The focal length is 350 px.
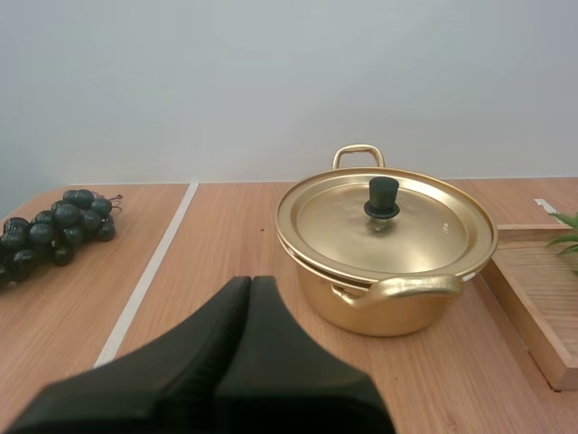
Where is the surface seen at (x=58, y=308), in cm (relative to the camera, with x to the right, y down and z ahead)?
(-20.8, 8.1, 30.4)

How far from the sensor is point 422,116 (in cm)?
44.4

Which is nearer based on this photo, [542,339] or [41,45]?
[542,339]

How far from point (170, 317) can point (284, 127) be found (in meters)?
0.272

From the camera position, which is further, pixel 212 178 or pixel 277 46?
pixel 212 178

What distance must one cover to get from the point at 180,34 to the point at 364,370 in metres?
0.393

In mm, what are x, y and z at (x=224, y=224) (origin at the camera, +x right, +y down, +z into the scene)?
(-83, 10, 413)

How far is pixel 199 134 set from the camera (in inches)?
18.22

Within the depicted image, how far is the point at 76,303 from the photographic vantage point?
1.016 feet

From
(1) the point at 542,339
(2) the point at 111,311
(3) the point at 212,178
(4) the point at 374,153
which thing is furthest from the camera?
(3) the point at 212,178

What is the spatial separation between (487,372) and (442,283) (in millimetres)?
87

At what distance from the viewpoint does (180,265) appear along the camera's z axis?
13.84 inches

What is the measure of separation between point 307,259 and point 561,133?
42.1cm

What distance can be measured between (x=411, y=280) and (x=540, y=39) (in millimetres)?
363

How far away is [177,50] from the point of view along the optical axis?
40.6cm

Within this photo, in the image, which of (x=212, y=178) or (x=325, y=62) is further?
(x=212, y=178)

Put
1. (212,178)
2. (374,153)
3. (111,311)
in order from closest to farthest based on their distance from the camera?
(111,311), (374,153), (212,178)

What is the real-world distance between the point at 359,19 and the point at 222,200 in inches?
10.58

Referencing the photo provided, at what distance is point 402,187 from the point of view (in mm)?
329

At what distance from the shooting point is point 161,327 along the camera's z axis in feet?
0.931

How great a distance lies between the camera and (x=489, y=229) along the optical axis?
265mm

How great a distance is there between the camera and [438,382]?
0.239 m

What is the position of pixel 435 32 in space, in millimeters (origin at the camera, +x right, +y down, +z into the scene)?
(158, -207, 391)
